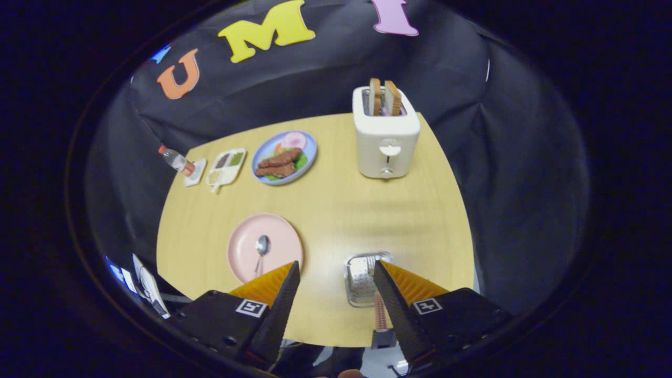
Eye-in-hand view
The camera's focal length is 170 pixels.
Operator: Locate the small divided tray with one point.
Robot: (226,166)
Operator: So how far away from us is the white toaster in this picture? Give it in cm.
Robot: around 28.0 cm
Operator: Point to a pink plate.
Robot: (277,237)
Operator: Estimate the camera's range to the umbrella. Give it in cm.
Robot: This photo doesn't show any umbrella.
Operator: How far back from the lens is the metal spoon? Give it in cm.
Robot: around 33.5 cm
Operator: Can you estimate how far the spot at pixel (367,114) is from the spot at pixel (471,163)? Give it in cm.
Robot: around 69.9 cm
Operator: Which lies at a shorter distance from the camera: the spot at pixel (278,160) or the spot at pixel (409,221)?
Robot: the spot at pixel (409,221)
